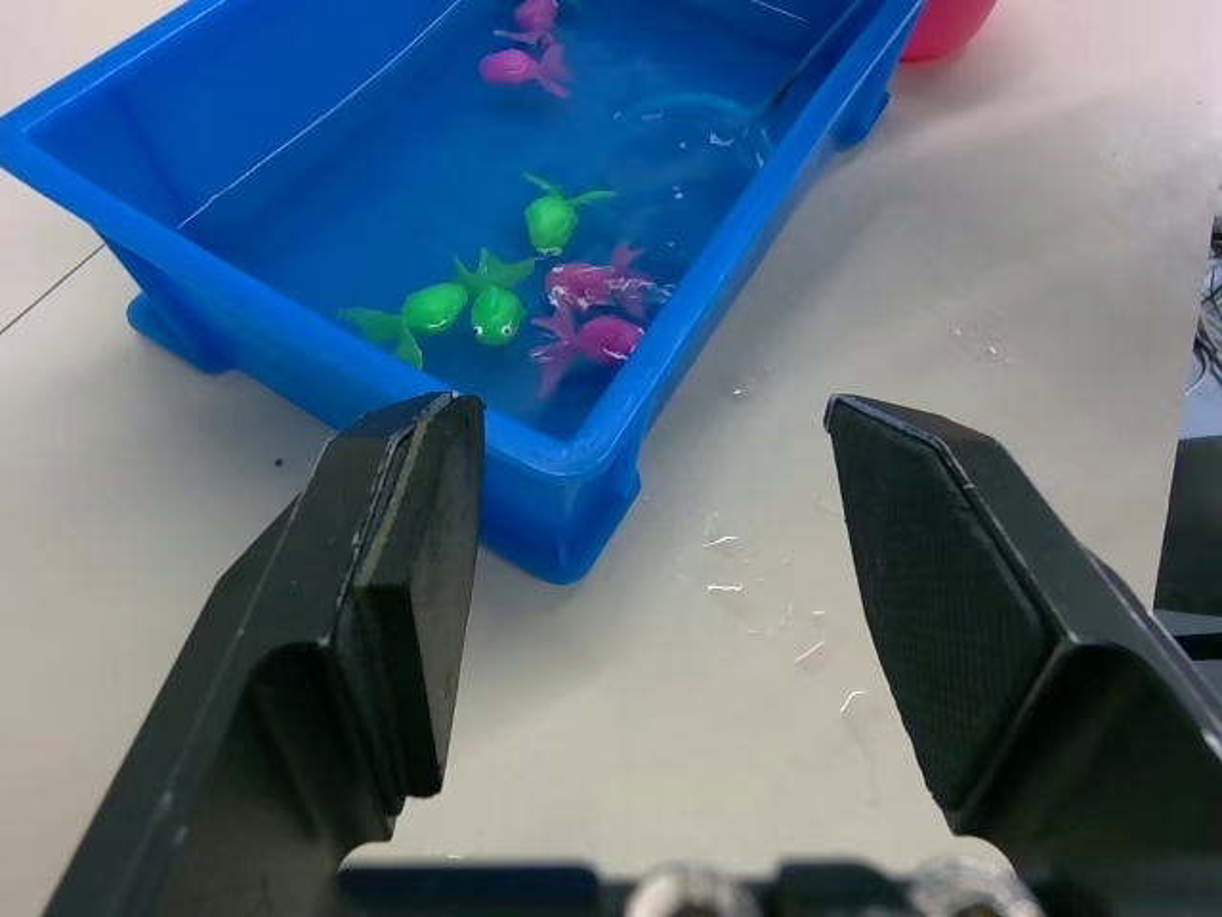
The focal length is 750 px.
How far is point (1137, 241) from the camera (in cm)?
33.3
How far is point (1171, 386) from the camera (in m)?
0.29
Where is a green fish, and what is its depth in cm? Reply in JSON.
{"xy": [554, 211], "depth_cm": 26.2}
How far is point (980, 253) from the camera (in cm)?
31.9
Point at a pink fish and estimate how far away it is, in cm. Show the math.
Pixel: (506, 67)
Edge pixels: (480, 70), (566, 70)
Size in the image = 566 - 480 = 86 px
Actual size ~ 3.6 cm
Distance = focal length * actual size / size in the image = 750 * 3.6 / 86 = 31.4 cm
